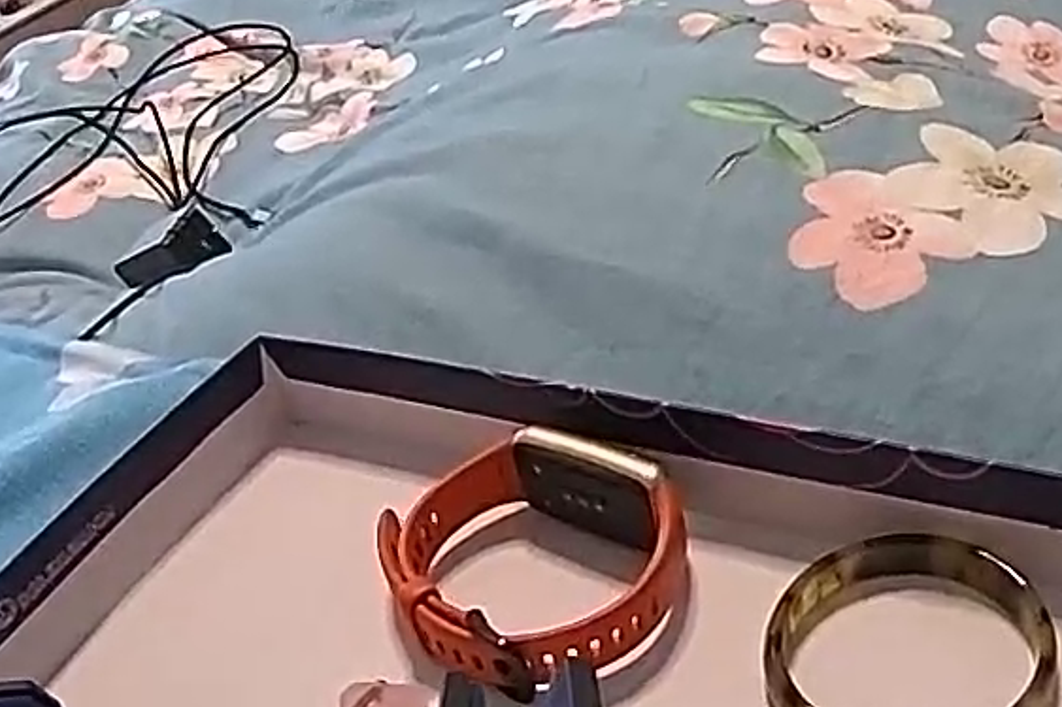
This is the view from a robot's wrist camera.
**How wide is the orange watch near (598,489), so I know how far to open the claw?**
6 cm

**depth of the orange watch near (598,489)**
27 cm

